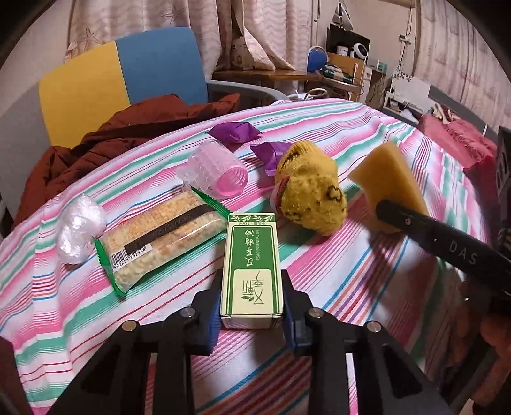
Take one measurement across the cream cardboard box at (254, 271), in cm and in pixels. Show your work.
True span ≈ 3.0 cm
Opposite edges: (223, 271), (280, 271)
Apparent span = 280 - 223 = 57 px
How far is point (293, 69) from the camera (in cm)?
101.1
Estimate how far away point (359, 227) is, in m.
0.158
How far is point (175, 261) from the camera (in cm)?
13.7
